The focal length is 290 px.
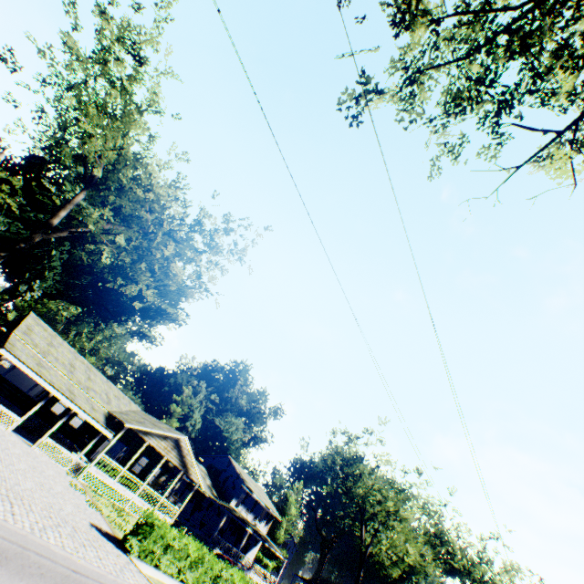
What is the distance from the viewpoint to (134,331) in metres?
56.3

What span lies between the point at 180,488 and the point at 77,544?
27.4m

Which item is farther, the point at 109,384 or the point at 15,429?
the point at 109,384

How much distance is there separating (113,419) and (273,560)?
58.4 m

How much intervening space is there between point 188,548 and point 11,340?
62.0 ft

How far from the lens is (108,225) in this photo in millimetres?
18953

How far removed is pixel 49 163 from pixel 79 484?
136 ft

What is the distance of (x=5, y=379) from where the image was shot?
22.0 meters

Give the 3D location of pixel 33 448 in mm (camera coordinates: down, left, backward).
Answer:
(10970, 18134, -20469)

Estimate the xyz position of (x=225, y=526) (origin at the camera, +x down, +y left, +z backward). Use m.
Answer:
(31.86, 9.01, -39.75)

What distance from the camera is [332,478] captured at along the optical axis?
4103 centimetres

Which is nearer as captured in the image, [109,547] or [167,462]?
[109,547]

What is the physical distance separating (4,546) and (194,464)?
21.8 m

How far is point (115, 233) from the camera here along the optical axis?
743 inches

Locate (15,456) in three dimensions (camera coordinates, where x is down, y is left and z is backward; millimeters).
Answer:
(9210, 15435, -16328)

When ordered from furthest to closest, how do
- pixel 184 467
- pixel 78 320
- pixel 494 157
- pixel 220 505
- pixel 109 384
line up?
pixel 78 320
pixel 220 505
pixel 109 384
pixel 184 467
pixel 494 157

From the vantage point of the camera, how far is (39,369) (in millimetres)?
21297

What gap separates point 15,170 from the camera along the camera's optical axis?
41.8 metres

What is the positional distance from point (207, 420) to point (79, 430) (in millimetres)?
36311

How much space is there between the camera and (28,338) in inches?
924

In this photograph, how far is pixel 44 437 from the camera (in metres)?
20.9

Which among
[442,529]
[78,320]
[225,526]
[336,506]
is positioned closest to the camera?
[225,526]

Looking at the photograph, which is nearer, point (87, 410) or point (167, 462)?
point (87, 410)
